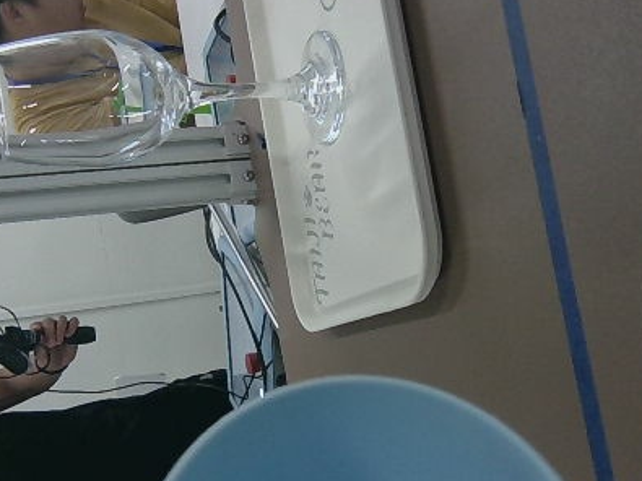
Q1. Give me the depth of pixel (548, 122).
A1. about 28.5 centimeters

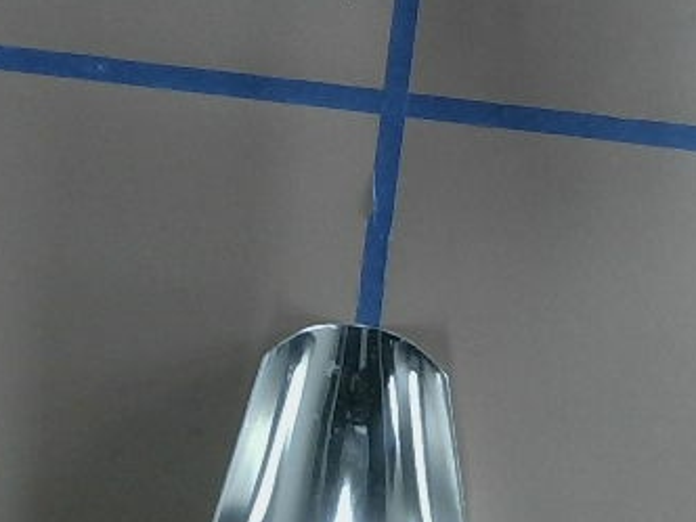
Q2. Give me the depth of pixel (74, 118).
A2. about 38.7 centimeters

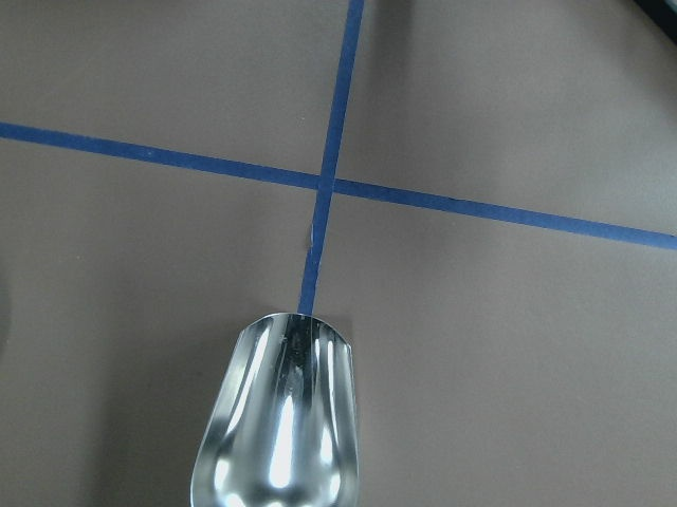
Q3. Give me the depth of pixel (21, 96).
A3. about 31.9 centimeters

